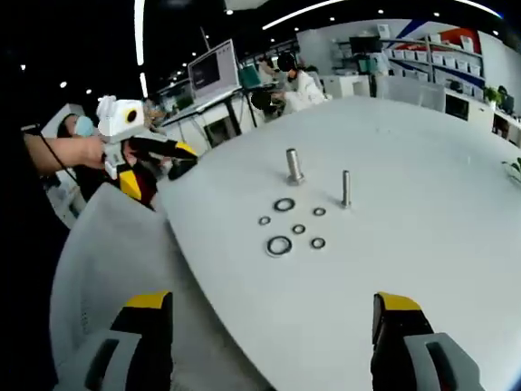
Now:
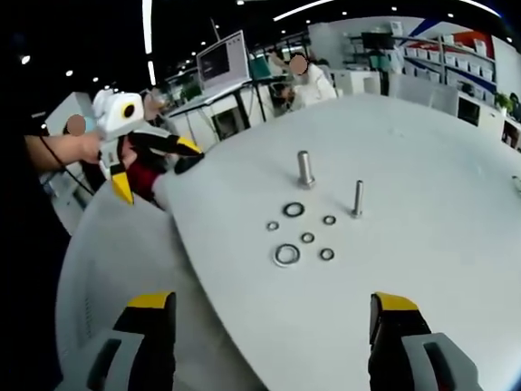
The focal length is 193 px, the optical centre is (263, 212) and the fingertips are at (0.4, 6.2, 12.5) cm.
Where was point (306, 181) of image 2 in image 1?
[296, 178]
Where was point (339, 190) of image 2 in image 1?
[328, 185]
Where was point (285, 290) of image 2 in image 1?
[279, 279]
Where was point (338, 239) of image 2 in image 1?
[328, 229]
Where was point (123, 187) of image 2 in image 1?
[131, 183]
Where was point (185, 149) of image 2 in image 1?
[182, 153]
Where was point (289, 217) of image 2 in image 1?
[280, 212]
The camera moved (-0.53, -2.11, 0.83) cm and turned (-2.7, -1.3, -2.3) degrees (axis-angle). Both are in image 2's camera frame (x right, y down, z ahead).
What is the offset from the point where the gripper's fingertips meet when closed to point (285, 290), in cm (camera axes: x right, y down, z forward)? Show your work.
Match in image 1: (279, 279)
Lens distortion: too large to triangulate
Depth ~ 20.5 cm
Right of the camera ~ 2.5 cm
Down from the camera ~ 8.9 cm
From the fingertips = (right, down, depth) - fingertips = (2.5, 8.9, 20.5) - (0.4, 6.2, 12.5) = (2.1, 2.7, 8.0) cm
Between the fingers? no
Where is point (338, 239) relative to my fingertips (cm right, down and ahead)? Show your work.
Match in image 1: (328, 229)
Lens distortion: too large to triangulate
Depth ~ 23.6 cm
Right of the camera ~ 9.7 cm
Down from the camera ~ 3.6 cm
From the fingertips = (right, down, depth) - fingertips = (9.7, 3.6, 23.6) - (0.4, 6.2, 12.5) = (9.3, -2.6, 11.1) cm
Between the fingers? no
